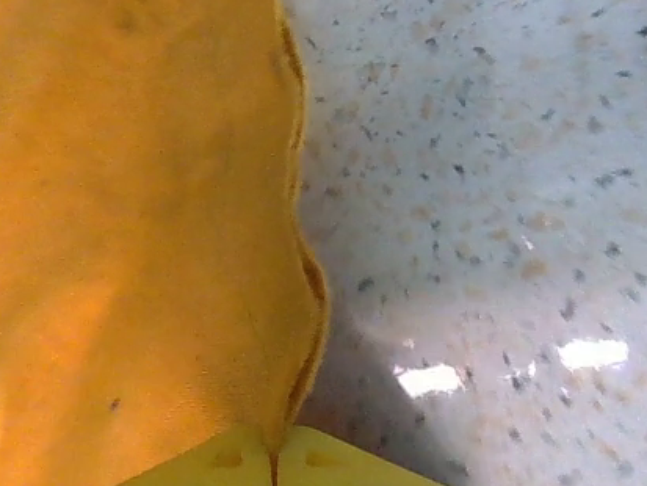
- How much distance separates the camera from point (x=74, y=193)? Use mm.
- Roughly 114 millimetres
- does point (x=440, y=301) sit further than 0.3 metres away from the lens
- Nope
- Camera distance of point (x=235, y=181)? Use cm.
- Roughly 10.9 centimetres
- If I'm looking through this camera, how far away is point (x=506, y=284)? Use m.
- Roughly 0.114 metres
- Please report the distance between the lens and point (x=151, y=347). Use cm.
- Roughly 12.0 centimetres
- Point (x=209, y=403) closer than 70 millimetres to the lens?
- Nope
